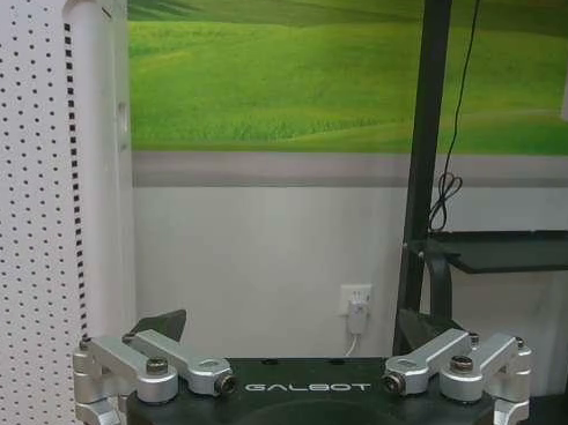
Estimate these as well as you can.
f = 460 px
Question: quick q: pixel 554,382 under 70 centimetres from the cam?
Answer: No

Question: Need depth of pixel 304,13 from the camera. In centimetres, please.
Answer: Roughly 103.6 centimetres

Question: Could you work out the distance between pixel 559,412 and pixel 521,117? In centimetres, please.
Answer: Roughly 82.0 centimetres

